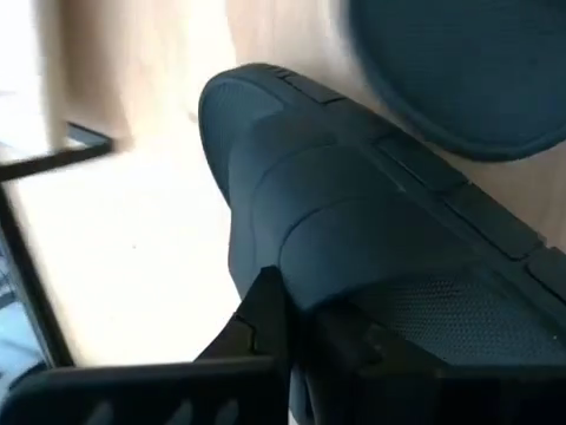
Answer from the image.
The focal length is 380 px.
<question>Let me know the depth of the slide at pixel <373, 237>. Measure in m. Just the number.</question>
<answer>0.092</answer>
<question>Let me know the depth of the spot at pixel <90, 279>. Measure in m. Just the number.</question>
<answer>0.330</answer>
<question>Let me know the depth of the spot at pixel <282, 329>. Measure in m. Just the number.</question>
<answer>0.069</answer>
